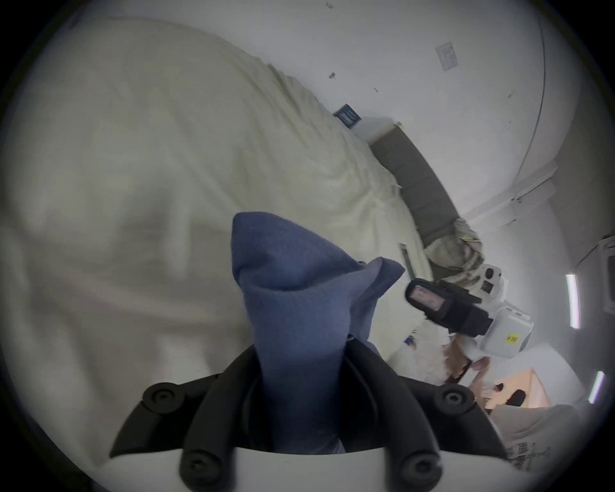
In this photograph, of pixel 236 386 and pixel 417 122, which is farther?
pixel 417 122

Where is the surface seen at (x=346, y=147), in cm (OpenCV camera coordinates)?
(15.0, -38.4, 62.9)

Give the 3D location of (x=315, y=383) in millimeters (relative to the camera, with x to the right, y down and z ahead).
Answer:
(4, 61, 67)

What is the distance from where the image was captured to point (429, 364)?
102.2 centimetres

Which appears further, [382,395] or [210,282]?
[210,282]

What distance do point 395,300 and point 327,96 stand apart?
112.7 cm

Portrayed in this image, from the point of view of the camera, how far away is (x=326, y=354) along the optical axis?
7.2cm

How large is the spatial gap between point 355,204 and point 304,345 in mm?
399

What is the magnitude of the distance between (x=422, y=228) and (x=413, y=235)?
10.9cm

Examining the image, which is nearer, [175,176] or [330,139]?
[175,176]

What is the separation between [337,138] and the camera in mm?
599

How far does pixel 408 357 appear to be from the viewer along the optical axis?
0.406 m

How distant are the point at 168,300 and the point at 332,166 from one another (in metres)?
0.428

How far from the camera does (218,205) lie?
0.160 meters

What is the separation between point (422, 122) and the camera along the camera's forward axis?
1070 millimetres

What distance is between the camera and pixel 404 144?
984 mm

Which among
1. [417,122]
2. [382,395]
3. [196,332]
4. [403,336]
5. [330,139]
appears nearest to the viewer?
[382,395]

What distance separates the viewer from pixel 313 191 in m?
0.305

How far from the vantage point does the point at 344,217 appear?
0.357m

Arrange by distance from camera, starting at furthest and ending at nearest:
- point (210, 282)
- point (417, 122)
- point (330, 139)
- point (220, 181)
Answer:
point (417, 122)
point (330, 139)
point (220, 181)
point (210, 282)

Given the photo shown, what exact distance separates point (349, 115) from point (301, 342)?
4.386 feet

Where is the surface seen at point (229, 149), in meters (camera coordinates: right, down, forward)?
(-0.097, -0.121, 0.194)

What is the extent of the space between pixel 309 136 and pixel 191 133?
31.4cm
